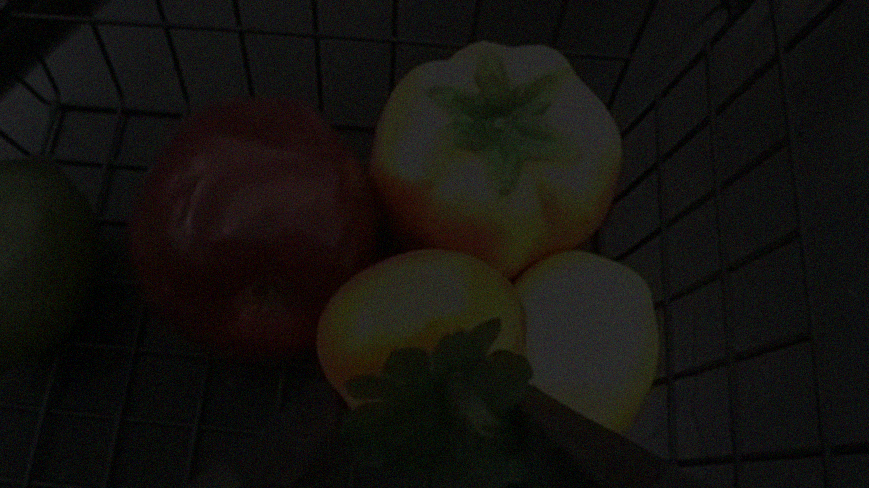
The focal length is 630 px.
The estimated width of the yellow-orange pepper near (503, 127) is 73 mm.
